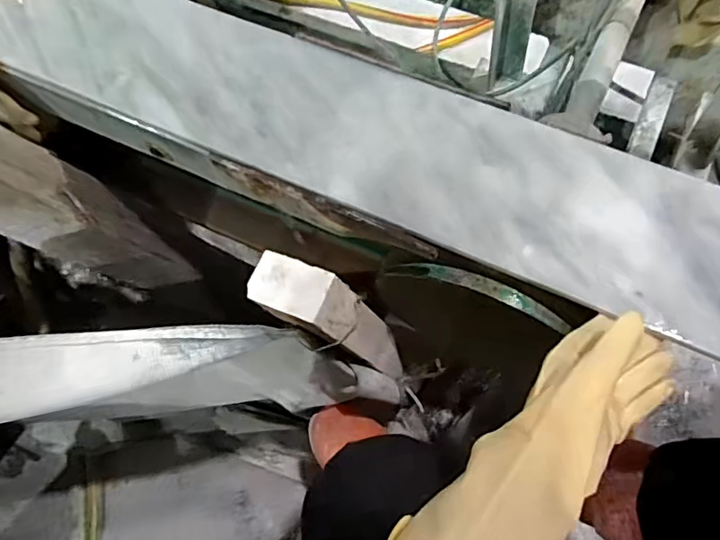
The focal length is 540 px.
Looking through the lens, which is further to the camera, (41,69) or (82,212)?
(82,212)

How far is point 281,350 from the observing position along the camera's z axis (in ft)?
2.056

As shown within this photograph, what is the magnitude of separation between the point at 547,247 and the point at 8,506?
125.8cm

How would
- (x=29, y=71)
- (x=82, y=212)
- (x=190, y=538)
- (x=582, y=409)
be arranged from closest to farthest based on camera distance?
(x=582, y=409), (x=29, y=71), (x=82, y=212), (x=190, y=538)

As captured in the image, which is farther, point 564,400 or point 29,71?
point 29,71

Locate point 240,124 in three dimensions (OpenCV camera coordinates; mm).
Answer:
(-111, -140, 539)

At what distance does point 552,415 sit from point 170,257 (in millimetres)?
626

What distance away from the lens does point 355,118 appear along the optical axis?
0.523 meters

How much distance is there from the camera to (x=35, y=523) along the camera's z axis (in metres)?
1.188

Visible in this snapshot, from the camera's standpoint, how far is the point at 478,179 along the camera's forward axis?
0.472 metres

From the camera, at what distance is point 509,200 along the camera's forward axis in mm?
460

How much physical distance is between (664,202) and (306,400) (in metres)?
0.484

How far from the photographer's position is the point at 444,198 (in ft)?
1.538

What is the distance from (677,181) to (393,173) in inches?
9.91

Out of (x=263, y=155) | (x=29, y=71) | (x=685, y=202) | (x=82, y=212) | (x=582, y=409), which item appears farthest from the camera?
(x=82, y=212)

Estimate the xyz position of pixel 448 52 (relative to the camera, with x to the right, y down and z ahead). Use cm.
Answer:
(25.7, -61.5, 150.6)

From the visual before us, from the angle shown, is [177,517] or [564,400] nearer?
[564,400]

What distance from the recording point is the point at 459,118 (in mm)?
500

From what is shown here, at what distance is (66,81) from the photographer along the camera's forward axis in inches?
23.51

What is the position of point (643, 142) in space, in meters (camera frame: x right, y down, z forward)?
(0.496, -0.223, 0.885)

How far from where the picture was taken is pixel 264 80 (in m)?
0.556

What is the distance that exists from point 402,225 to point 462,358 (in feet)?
1.249

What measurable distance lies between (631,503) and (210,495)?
2.817ft
